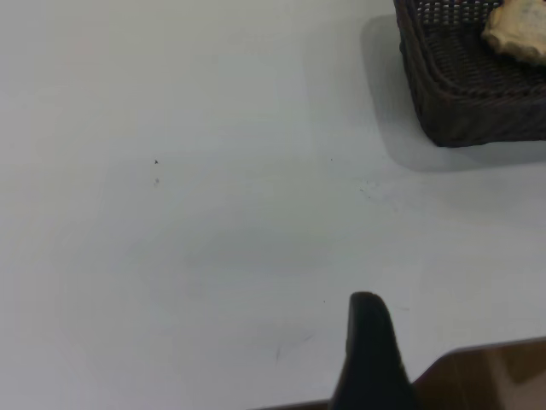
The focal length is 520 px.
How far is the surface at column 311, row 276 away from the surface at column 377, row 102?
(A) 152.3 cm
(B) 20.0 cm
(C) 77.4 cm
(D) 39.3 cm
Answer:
B
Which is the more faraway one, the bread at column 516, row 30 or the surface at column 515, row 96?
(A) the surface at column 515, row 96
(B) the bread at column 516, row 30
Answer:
B
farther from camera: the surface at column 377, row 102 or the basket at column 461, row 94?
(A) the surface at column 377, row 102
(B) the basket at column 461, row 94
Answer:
A
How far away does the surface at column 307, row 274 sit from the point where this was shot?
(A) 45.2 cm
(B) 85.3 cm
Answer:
A
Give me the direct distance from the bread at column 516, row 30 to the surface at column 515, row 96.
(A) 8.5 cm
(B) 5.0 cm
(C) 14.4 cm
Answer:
C
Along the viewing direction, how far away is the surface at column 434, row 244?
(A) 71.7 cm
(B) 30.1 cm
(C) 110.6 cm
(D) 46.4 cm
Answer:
D
